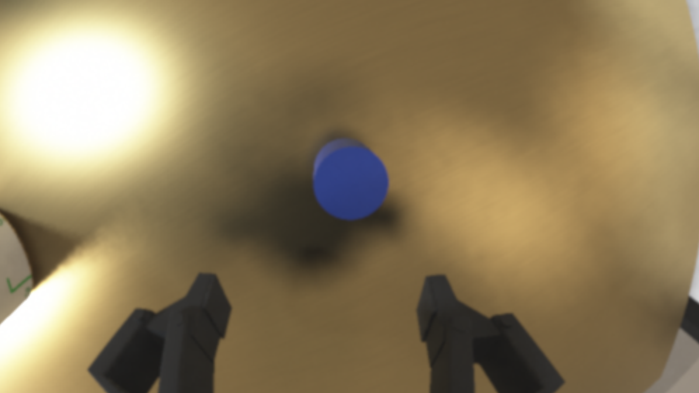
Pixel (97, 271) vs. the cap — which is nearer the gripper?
My pick is the cap.
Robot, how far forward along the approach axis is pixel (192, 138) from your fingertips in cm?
4.7 centimetres ahead.
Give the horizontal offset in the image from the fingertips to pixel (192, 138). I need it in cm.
Just about 5.4 centimetres to the left.
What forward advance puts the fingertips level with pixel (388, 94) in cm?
Approximately 5.9 centimetres.
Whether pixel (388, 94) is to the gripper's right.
yes
